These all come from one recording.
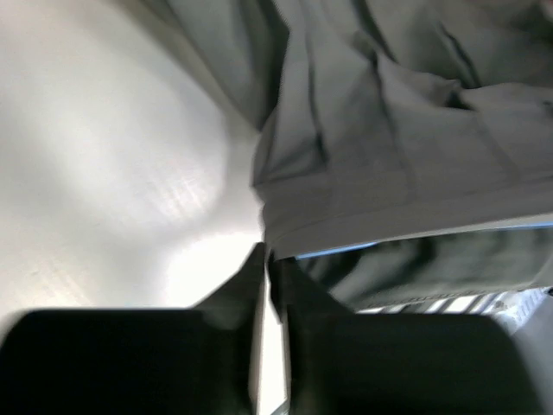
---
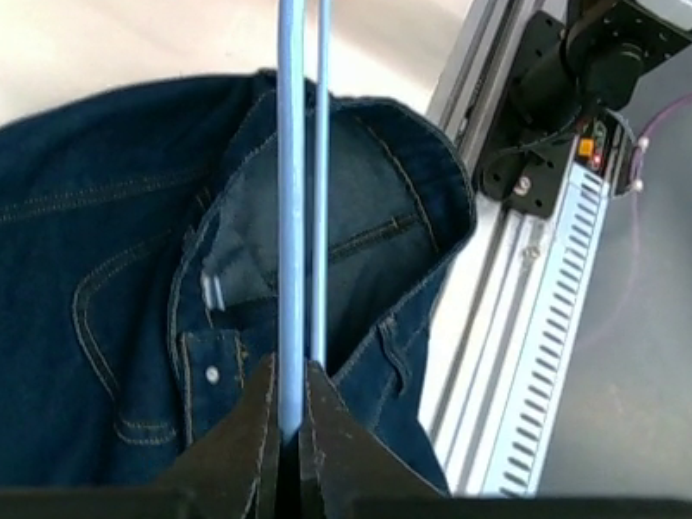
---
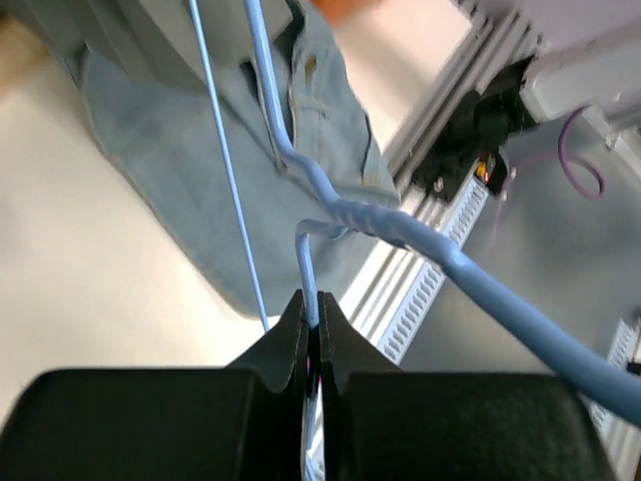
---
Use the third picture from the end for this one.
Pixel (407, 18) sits 0.316 meters from the camera.
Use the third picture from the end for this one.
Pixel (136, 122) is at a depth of 0.237 meters.
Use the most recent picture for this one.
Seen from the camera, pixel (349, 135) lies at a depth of 0.490 meters.
